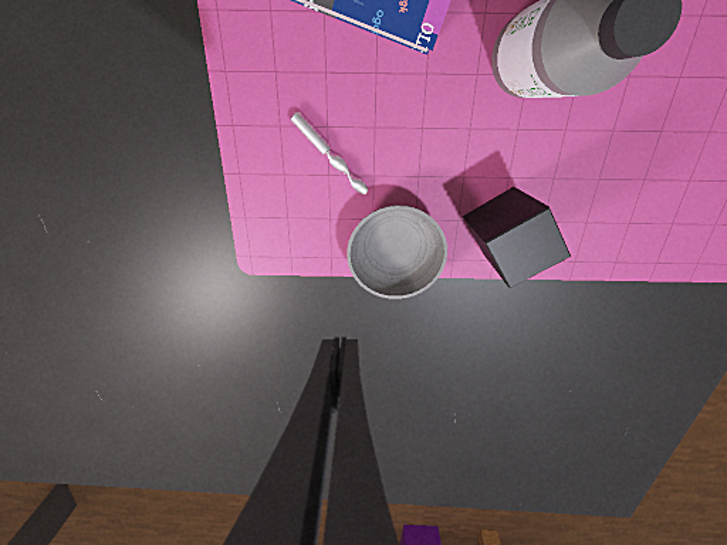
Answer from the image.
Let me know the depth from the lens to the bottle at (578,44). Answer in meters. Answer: 0.191
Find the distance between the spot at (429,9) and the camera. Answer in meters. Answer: 0.252
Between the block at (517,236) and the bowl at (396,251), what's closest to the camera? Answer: block
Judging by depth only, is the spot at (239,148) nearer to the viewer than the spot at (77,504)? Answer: Yes
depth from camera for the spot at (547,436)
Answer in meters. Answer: 0.472
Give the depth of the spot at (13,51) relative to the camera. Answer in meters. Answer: 0.290
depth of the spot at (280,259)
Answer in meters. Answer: 0.365
